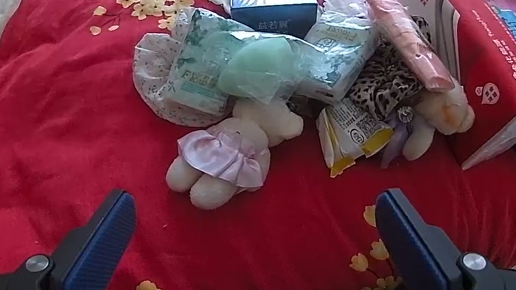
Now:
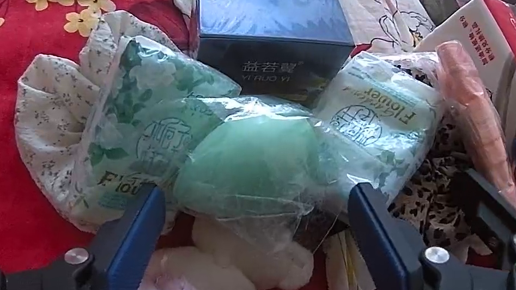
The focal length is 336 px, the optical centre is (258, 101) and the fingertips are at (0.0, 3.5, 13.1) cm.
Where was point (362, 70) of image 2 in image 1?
[326, 19]
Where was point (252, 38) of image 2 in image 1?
[259, 7]
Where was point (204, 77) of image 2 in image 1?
[234, 24]
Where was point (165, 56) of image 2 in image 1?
[213, 15]
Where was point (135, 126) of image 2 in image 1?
[200, 47]
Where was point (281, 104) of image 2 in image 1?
[276, 34]
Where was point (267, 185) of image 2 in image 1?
[264, 67]
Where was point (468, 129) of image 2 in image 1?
[385, 31]
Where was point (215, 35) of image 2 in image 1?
[240, 8]
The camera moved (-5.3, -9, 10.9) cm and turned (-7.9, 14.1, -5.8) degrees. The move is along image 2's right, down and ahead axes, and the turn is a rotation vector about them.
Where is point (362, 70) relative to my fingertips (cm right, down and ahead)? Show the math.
Same point in image 1: (326, 19)
Lens distortion: small
Without the rotation = (326, 19) rotated by (7.9, -14.1, 5.8) degrees = (254, -26)
Disparity in x = 254 - 362 = -108 px
Pixels from centre = 254 - 258 = -4 px
Depth = (focal length × move right - pixels from centre × move ahead) / disparity = (336 × (-5.3) - (-4) × 10.9) / (-108) = (-1780.8 - (-43.6)) / (-108) = -1737.2 / (-108) = 16.1 cm
Right of the camera ≈ 5.2 cm
Down from the camera ≈ -1.5 cm
From the fingertips = (right, down, depth) - fingertips = (5.2, -1.5, 16.1) - (0.0, 3.5, 13.1) = (5.2, -5.0, 3.0) cm
If I closed now, would that point be between the fingertips? no
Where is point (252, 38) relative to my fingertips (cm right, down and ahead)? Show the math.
Same point in image 1: (259, 7)
Lens distortion: small
Without the rotation = (259, 7) rotated by (7.9, -14.1, 5.8) degrees = (185, -53)
Disparity in y = -53 - 38 = -91 px
Pixels from centre = -53 - 101 = -154 px
Depth = (focal length × move down - pixels from centre × move ahead) / disparity = (336 × (-9) - (-154) × 10.9) / (-91) = (-3024 - (-1678.6)) / (-91) = -1345.4 / (-91) = 14.8 cm
Right of the camera = (x - centre x) × depth / focal length = (252 - 258) × 14.8 / 336 = -0.3 cm
Down from the camera = (y - centre y) × depth / focal length = (38 - 101) × 14.8 / 336 = -2.8 cm
From the fingertips = (right, down, depth) - fingertips = (-0.3, -2.8, 14.8) - (0.0, 3.5, 13.1) = (-0.3, -6.3, 1.7) cm
If I closed now, would that point be between the fingertips? no
